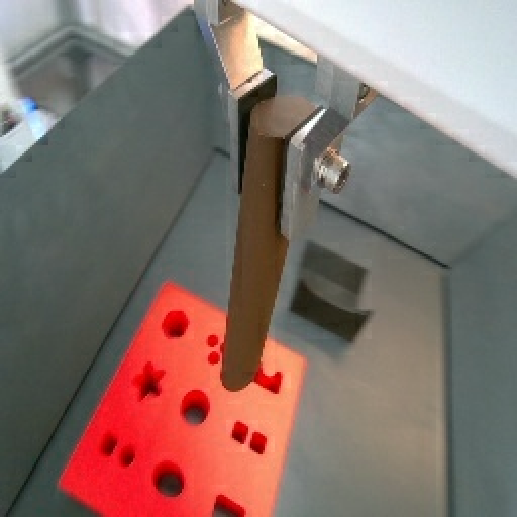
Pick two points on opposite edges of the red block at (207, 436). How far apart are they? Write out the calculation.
Real size ≈ 22.6 cm
Opposite edges: (111, 385), (279, 474)
Size in pixels = √((279 − 111)² + (474 − 385)²) = 190 px
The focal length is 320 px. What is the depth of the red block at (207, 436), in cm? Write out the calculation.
Distance = focal length × real size ÷ size in pixels = 320 × 22.6 ÷ 190 = 38.1 cm
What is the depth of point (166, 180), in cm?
60.0
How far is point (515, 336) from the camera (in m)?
0.515
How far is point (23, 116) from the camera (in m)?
0.516
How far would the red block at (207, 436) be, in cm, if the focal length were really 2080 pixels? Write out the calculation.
Distance = focal length × real size ÷ size in pixels = 2080 × 22.6 ÷ 190 = 247.4 cm
